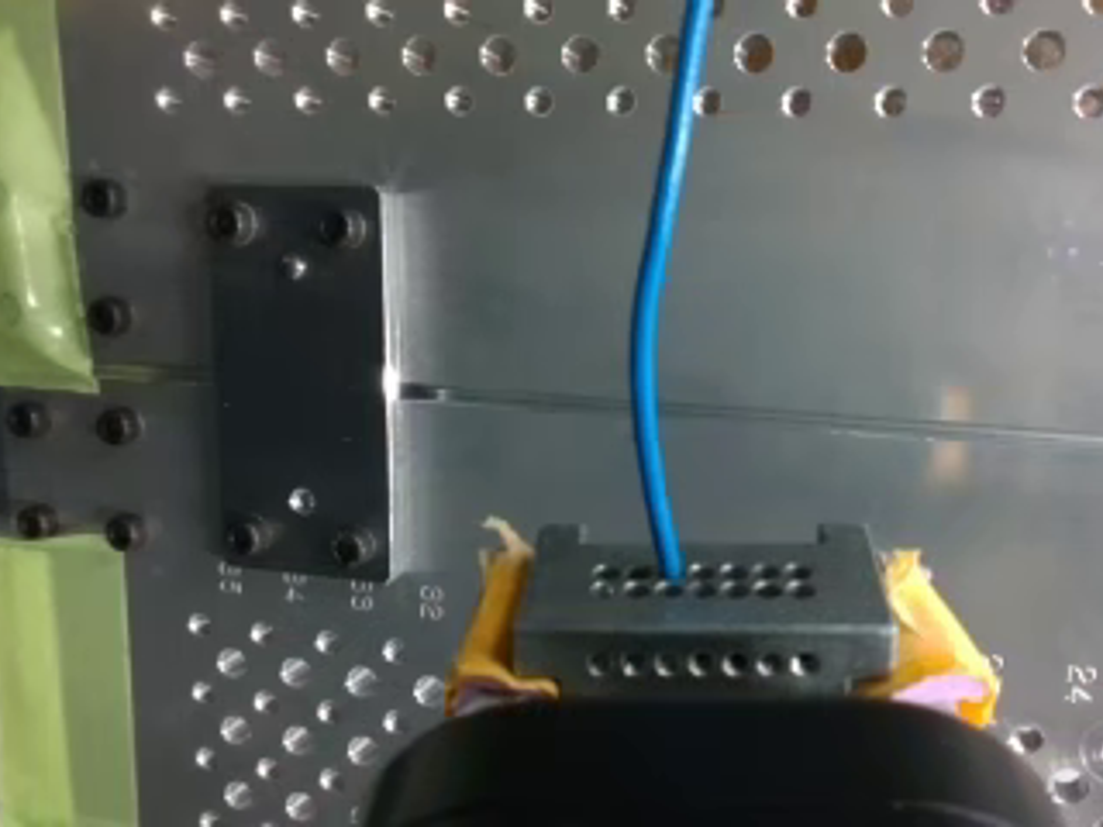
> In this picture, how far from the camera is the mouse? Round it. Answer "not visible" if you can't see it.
not visible
> Give an estimate of the overall length of the black bolted plate. Round it. Answer "not visible" if you can't see it.
about 10 cm
